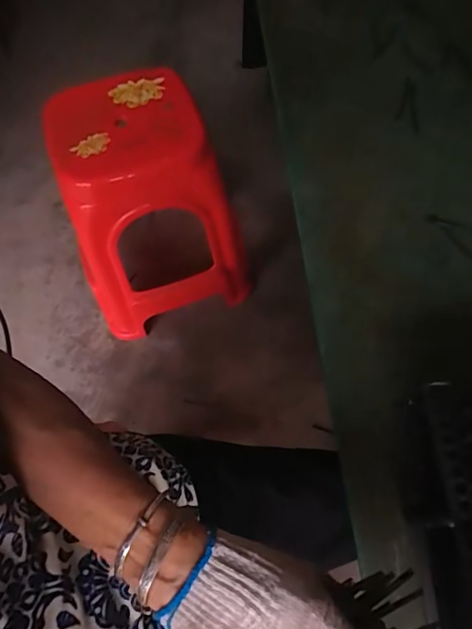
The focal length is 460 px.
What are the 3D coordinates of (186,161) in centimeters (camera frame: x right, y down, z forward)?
(-9.0, -28.0, 83.3)

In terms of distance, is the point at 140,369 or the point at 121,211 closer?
the point at 121,211

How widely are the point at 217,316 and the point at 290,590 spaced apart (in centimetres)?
93.0

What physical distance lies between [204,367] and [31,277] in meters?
0.578

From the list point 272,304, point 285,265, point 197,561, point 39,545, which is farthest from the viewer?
point 285,265

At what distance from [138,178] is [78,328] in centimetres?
51.3

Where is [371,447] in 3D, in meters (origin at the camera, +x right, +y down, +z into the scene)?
(0.122, 0.120, 0.412)

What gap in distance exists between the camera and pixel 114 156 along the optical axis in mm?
856

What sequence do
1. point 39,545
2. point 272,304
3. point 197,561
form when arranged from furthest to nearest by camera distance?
point 272,304, point 39,545, point 197,561

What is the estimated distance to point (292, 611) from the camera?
243 millimetres

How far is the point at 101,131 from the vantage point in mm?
860

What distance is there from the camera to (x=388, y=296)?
0.494 meters

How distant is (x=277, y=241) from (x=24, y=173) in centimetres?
83.4

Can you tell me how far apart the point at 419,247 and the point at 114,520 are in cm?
42.2

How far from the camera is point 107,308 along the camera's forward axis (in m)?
1.115

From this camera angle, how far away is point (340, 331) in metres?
0.486

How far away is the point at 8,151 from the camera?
62.07 inches

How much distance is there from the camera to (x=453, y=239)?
0.529 m

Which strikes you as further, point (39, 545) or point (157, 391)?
point (157, 391)

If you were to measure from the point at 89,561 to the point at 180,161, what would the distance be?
0.679m

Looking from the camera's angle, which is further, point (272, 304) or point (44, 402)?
point (272, 304)

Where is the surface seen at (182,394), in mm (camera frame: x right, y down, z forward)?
(-125, 187, 1073)

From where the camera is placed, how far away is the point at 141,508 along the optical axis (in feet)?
0.906
